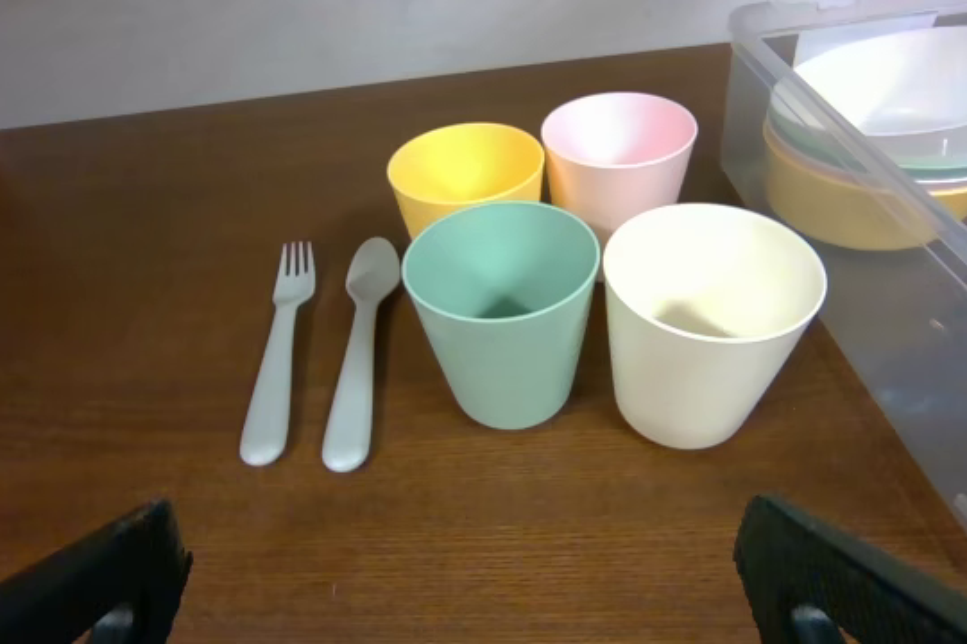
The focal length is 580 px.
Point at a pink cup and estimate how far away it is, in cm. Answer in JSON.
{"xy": [618, 136], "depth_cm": 32.3}
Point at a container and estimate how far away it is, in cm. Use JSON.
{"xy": [928, 315], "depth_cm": 21.1}
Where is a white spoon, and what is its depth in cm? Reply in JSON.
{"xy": [371, 278], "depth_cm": 35.2}
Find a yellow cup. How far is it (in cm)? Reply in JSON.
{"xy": [471, 163], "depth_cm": 32.0}
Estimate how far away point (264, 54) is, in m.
0.569
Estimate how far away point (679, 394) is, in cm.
21.8
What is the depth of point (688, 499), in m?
0.239
